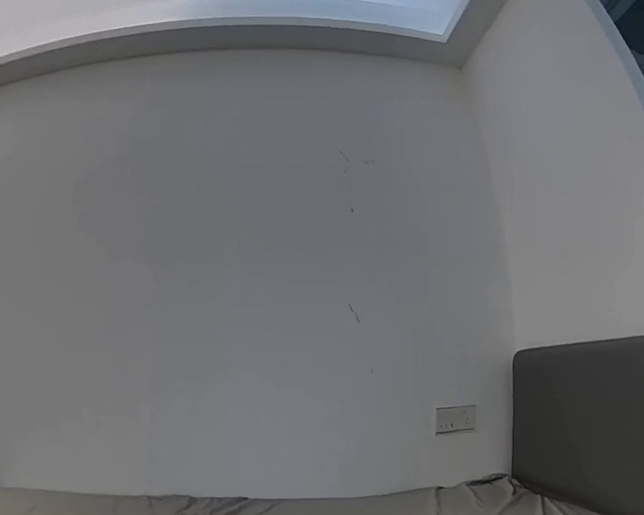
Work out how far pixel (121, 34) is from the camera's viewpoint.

I'd say 1477 millimetres.

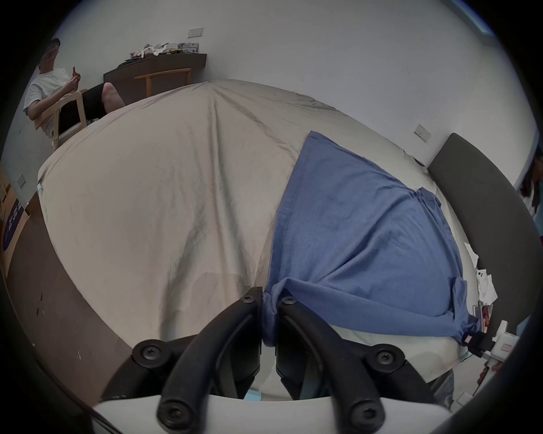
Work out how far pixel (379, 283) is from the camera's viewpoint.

I'd say 169 millimetres.

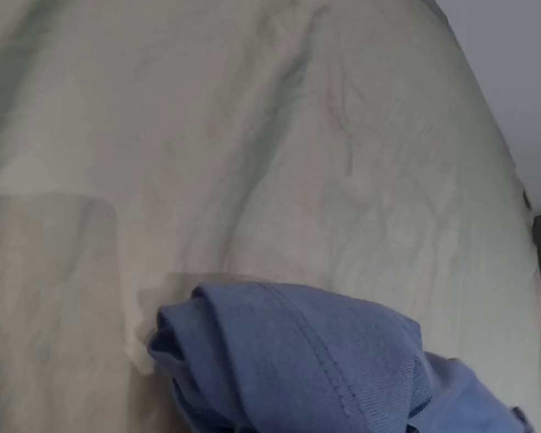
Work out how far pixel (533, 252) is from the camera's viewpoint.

I'd say 835 millimetres.

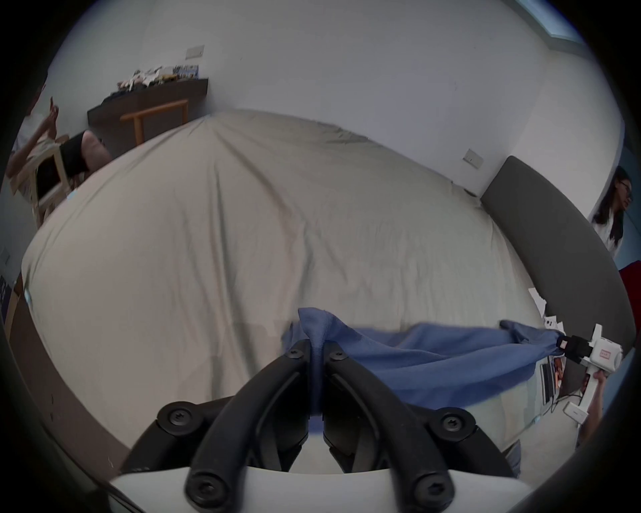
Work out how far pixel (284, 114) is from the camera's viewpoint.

I'd say 1003 millimetres.

